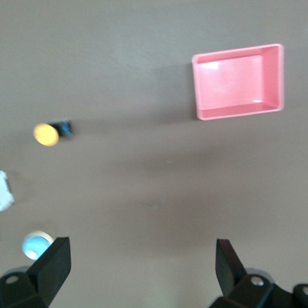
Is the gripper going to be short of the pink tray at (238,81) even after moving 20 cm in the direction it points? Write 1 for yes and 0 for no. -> 1
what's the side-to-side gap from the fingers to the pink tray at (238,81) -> 164 mm to the right, more or less.
